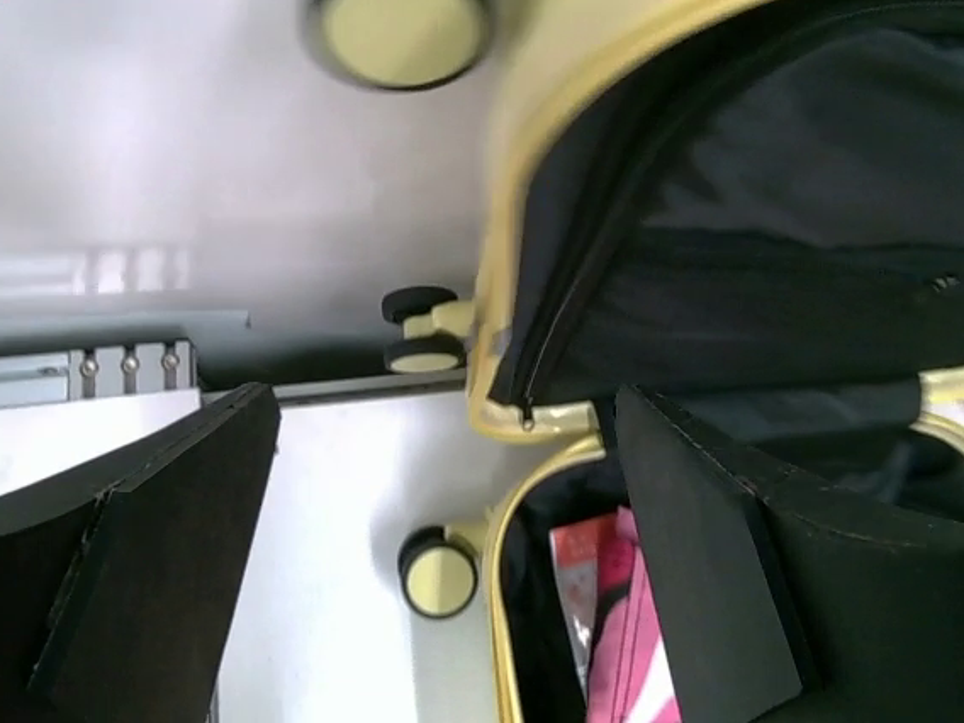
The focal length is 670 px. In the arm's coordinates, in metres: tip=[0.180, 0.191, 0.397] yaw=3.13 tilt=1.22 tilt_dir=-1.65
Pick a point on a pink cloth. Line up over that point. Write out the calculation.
Pink cloth: at (628, 684)
Spot straight below the gripper: (381, 506)
Gap right in the picture ≈ 0.153 m
Gap up in the picture ≈ -0.114 m
Picture right, in the arm's axes = (cos(yaw), sin(yaw)) = (cos(3.13), sin(3.13)) = (-1.000, 0.012)
Picture up, in the arm's axes = (-sin(yaw), cos(yaw)) = (-0.012, -1.000)
Move = gap right * picture right + gap up * picture up = 0.153 * (-1.000, 0.012) + (-0.114) * (-0.012, -1.000) = (-0.152, 0.116) m
Target = tip + move = (0.180, 0.191) + (-0.152, 0.116) = (0.028, 0.307) m
Length of the move = sqrt((-0.152)^2 + 0.116^2) = 0.191 m
Lined up to begin with (within 0.02 m)? 0.191 >= 0.02, so no
